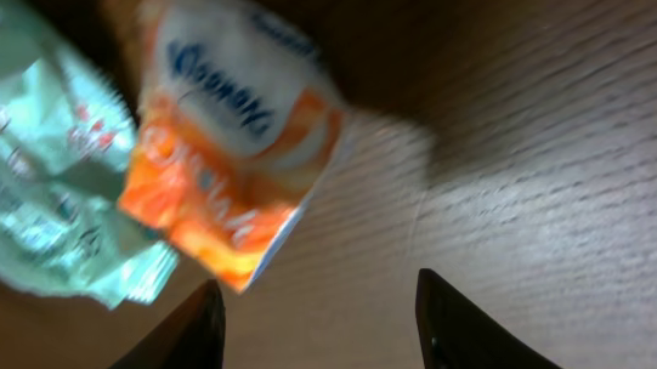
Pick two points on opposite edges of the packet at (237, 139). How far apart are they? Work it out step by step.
Physical size ≈ 4.9 cm
Edges: (143, 73), (310, 190)
Apparent size = √((310 − 143)² + (190 − 73)²) = 204 px
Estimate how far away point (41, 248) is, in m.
0.124
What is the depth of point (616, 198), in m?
0.100
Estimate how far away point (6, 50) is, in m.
0.085
